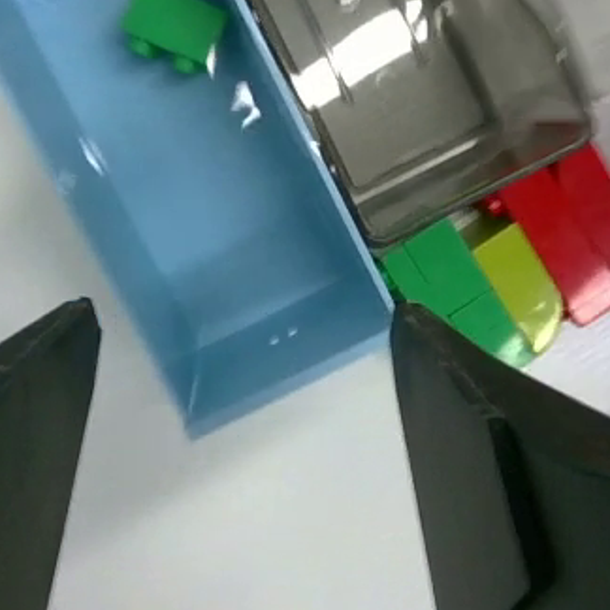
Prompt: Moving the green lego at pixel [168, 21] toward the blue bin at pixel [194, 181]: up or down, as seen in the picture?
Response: down

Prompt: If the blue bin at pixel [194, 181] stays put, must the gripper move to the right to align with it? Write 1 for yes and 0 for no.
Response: 0

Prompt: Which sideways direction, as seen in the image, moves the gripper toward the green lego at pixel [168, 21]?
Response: left

